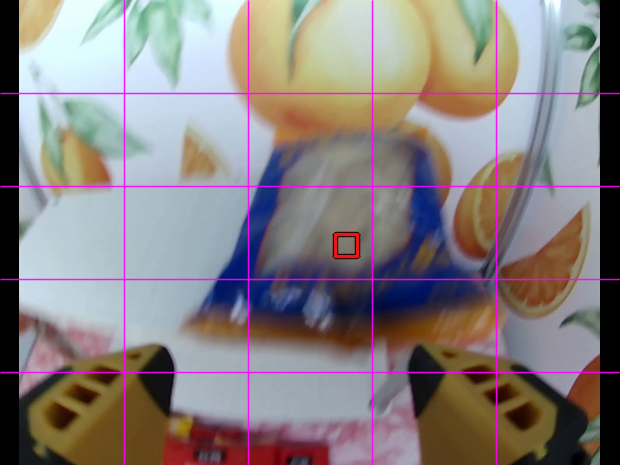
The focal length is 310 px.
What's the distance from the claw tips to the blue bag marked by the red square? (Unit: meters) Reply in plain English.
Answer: I estimate 0.10 m.
